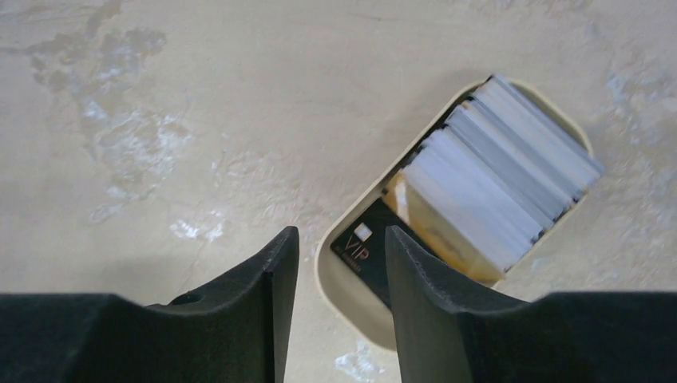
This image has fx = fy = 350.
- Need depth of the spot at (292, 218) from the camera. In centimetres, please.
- 27.3 centimetres
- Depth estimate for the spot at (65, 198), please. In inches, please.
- 11.6 inches
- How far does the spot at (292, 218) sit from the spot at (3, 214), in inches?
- 10.2 inches
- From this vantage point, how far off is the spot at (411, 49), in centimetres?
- 26.6 centimetres
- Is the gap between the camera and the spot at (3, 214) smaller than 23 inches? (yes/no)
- yes
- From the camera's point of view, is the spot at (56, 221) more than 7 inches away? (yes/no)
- yes
